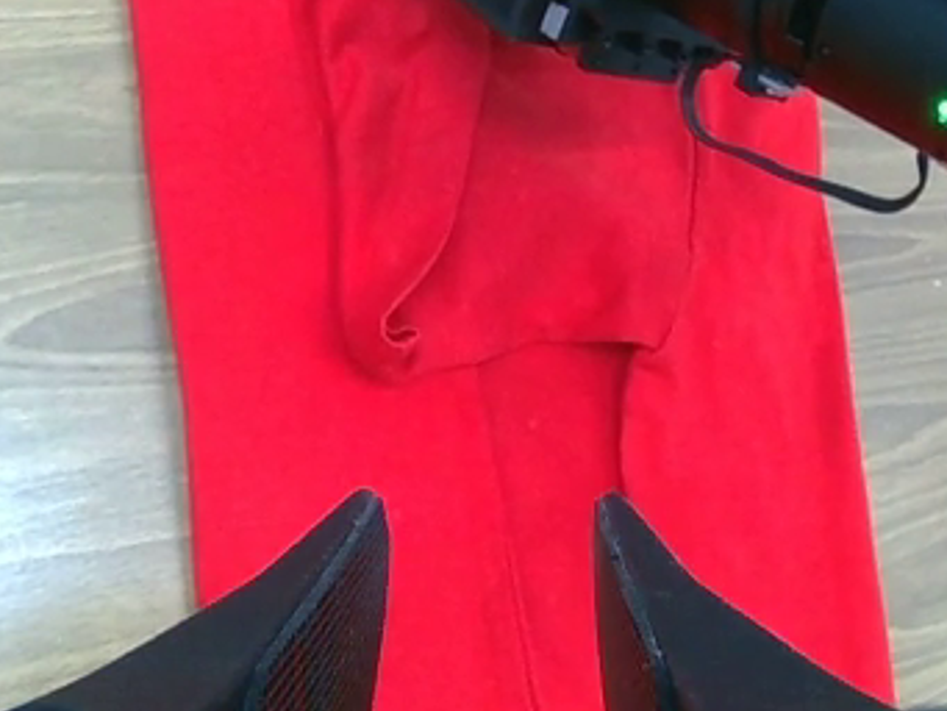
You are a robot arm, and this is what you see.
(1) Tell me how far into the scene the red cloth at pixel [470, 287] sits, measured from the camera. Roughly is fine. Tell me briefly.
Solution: About 37 centimeters from the camera.
